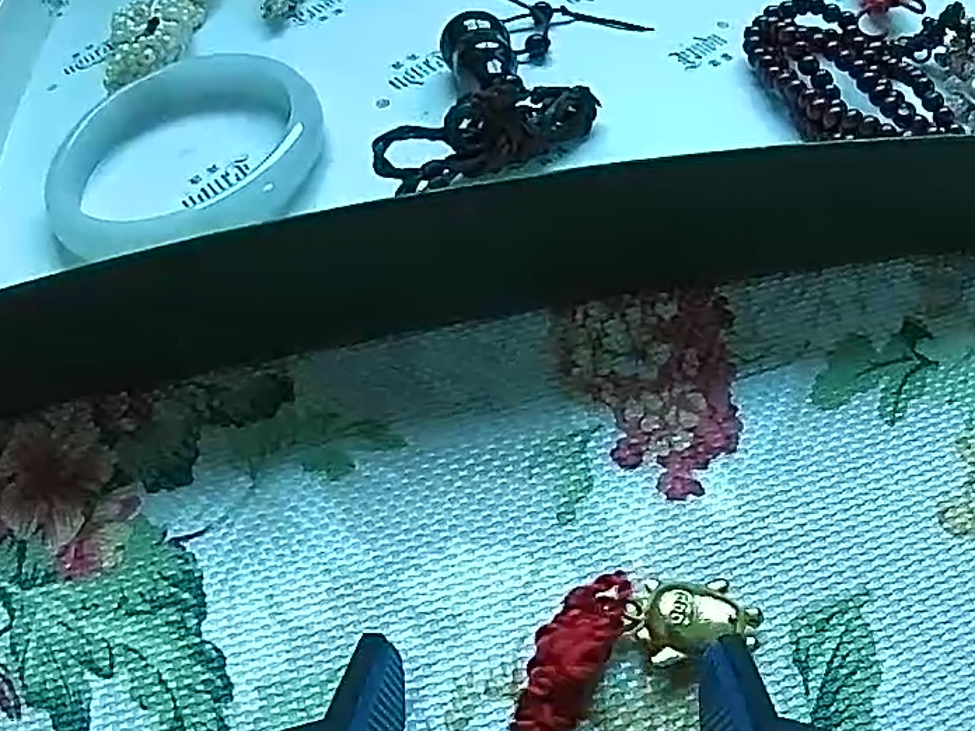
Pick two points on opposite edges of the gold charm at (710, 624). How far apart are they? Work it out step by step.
Actual span ≈ 2.1 cm
Edge pixels: (625, 624), (759, 624)
Span in the image = 759 - 625 = 134 px
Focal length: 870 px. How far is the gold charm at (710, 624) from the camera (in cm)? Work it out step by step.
Distance = focal length × actual span / span in the image = 870 × 2.1 / 134 = 13.6 cm
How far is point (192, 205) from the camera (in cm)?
17.9
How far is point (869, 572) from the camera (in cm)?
13.7
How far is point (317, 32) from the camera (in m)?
0.21
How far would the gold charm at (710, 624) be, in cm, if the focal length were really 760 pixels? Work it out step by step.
Distance = focal length × actual span / span in the image = 760 × 2.1 / 134 = 11.9 cm
